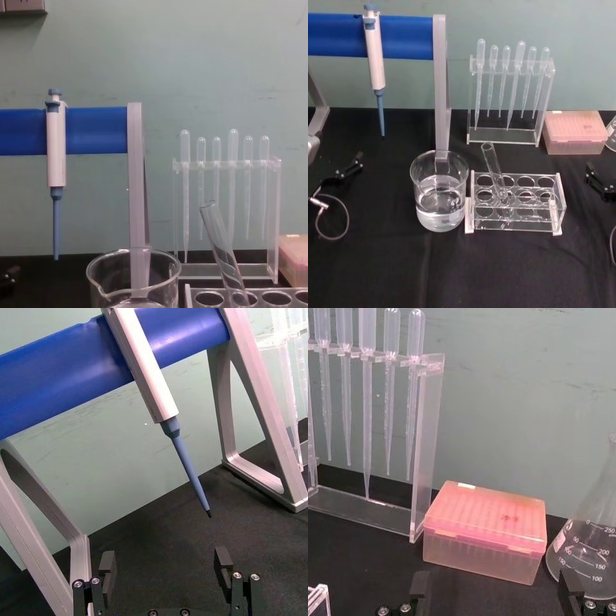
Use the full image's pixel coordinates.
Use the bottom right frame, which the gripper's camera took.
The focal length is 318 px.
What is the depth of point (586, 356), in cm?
62.7
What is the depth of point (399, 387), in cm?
69.7
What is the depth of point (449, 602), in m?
0.278
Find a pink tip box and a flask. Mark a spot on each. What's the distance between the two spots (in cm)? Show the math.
Pink tip box: at (486, 539), depth ~ 29.9 cm
Flask: at (602, 538), depth ~ 29.3 cm
Gap in the image plane ~ 10.8 cm
Depth gap = 29.9 - 29.3 = 0.6 cm
Total distance = sqrt(gap in the image plane**2 + depth gap**2) = sqrt(10.8**2 + 0.6**2) = 10.8 cm
